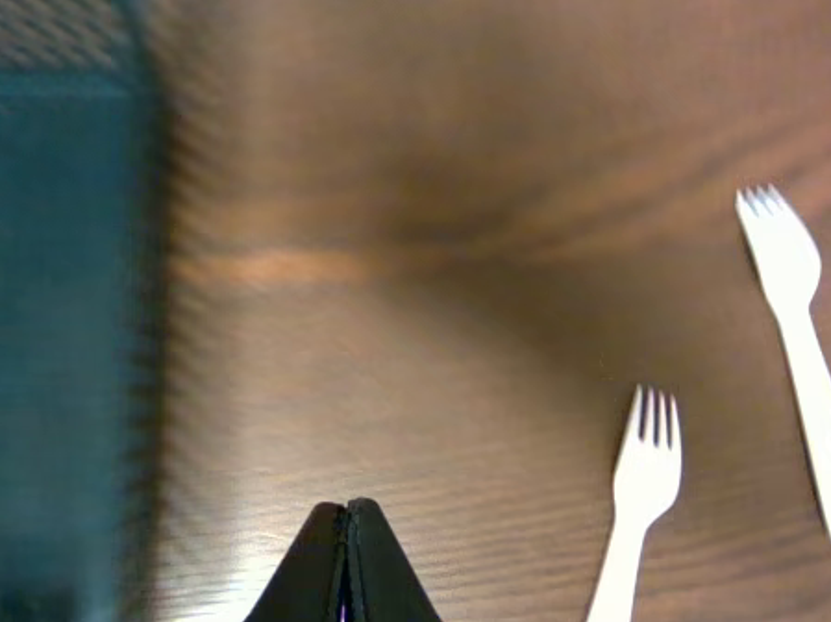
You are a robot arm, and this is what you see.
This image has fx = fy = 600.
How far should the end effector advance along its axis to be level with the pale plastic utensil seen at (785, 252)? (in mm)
190 millimeters
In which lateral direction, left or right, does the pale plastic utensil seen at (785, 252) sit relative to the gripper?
right
